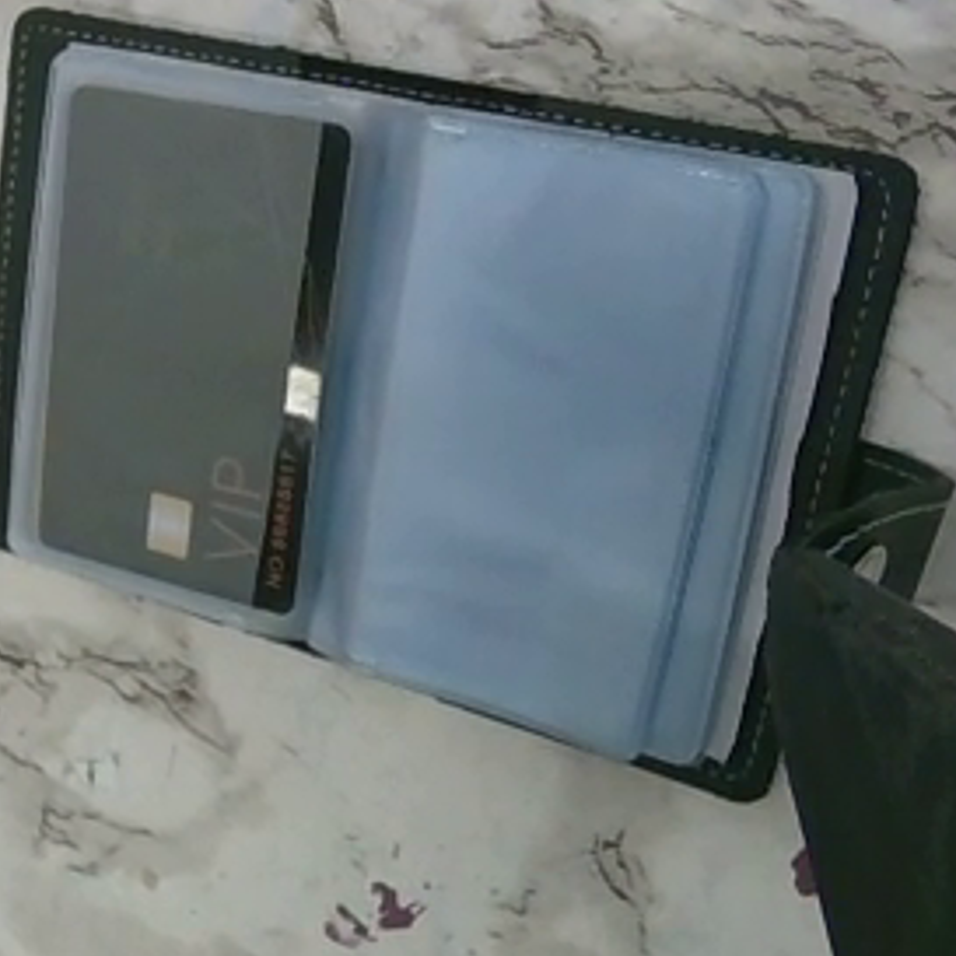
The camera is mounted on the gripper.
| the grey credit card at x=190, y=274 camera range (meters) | 0.24 |
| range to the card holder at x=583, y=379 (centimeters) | 21 |
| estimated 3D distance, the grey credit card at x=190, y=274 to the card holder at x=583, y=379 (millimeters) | 71 |
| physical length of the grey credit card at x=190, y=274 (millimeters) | 85 |
